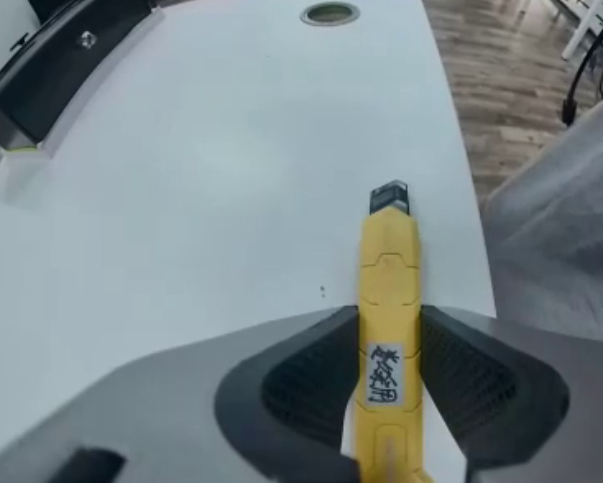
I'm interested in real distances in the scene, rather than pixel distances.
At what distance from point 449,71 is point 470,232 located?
1.54 metres

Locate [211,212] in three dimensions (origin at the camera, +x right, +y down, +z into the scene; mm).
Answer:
(-51, -15, 144)

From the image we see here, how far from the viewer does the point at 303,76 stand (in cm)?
17.2

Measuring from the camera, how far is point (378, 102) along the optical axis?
0.489 ft

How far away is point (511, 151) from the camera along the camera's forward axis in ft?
2.73

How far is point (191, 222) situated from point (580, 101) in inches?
80.56

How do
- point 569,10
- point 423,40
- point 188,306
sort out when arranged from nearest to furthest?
1. point 188,306
2. point 423,40
3. point 569,10

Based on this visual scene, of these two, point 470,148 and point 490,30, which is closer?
point 470,148

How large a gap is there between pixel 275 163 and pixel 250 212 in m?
0.03

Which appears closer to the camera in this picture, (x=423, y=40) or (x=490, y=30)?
(x=423, y=40)

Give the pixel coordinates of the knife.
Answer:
[390,280]

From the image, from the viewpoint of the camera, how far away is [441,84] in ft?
0.47

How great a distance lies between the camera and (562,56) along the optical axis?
33.27 inches

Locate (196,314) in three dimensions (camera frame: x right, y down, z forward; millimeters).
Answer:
(-52, 36, 128)

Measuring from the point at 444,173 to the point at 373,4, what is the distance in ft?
0.81

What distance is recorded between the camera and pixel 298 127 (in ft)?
0.50

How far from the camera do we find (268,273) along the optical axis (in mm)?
127

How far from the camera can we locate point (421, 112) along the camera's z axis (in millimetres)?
139
